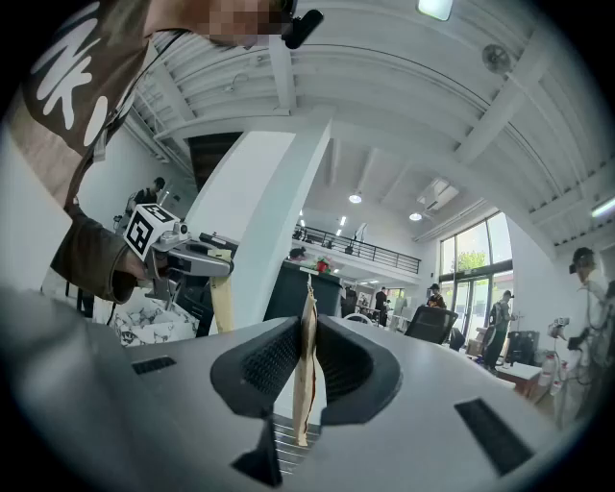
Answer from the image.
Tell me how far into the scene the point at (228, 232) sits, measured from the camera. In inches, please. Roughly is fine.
47 inches
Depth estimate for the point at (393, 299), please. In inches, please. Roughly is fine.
270 inches
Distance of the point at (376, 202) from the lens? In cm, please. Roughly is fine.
712 centimetres
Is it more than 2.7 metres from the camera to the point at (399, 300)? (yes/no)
Yes
